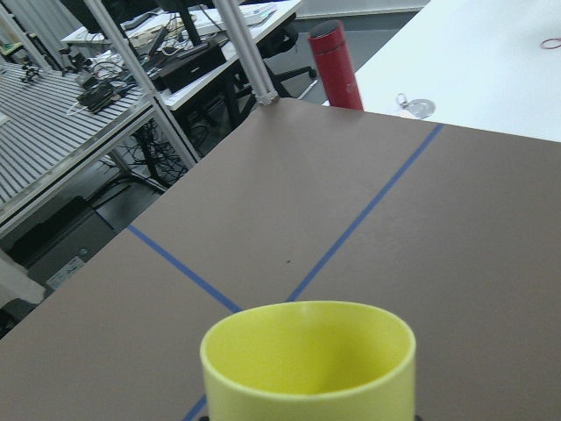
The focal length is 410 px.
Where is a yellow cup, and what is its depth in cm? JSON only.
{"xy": [301, 360], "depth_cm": 16.2}
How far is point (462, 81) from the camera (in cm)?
78.2
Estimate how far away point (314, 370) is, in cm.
16.3
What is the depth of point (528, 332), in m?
0.377
